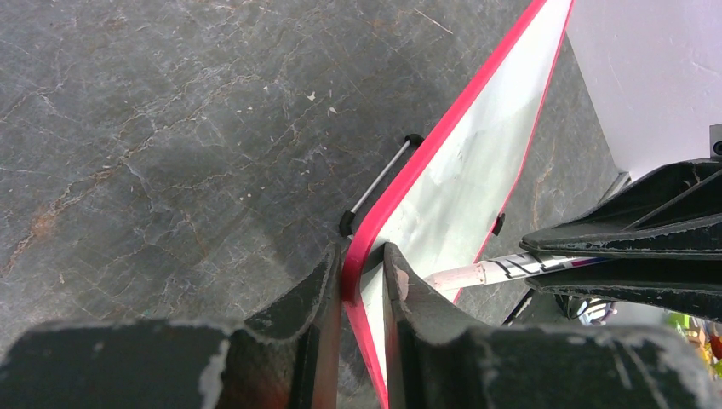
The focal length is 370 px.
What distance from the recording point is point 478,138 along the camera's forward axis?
205 mm

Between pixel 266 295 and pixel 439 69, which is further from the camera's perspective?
pixel 439 69

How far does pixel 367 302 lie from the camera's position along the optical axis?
149 millimetres

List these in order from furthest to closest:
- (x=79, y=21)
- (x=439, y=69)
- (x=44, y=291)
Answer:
(x=439, y=69) > (x=79, y=21) > (x=44, y=291)

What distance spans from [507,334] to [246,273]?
0.29 m

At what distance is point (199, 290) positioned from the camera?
0.28 meters

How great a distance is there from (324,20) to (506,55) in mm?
251

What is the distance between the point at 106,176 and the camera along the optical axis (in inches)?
10.11

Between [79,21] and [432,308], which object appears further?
[79,21]

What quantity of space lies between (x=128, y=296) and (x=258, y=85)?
0.654 ft

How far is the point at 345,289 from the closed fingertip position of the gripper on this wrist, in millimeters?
21

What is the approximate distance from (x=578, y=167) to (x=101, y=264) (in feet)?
2.31

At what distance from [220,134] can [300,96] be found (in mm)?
88

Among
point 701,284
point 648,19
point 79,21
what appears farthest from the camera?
point 648,19

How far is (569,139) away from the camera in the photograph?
65.2cm

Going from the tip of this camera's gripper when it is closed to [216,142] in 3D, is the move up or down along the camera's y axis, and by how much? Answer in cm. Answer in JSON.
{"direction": "up", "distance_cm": 7.1}

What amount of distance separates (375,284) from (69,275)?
0.711 feet

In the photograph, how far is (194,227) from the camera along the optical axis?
285 millimetres

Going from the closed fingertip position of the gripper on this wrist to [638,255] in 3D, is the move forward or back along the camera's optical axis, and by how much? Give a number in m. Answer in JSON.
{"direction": "back", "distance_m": 0.019}

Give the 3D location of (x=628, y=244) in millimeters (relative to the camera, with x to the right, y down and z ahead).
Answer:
(94, 14, 131)

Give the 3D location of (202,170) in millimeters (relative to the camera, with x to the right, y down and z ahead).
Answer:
(-132, -28, 294)

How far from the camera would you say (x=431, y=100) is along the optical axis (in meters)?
0.46

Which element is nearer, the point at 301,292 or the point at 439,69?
the point at 301,292

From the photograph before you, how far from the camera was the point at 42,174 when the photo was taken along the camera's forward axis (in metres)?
0.24

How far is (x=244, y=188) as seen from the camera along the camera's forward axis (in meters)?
0.31

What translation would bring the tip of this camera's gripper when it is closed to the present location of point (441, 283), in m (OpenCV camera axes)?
(0.034, 0.014, 0.008)

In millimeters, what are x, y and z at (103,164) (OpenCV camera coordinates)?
(-185, -29, 257)
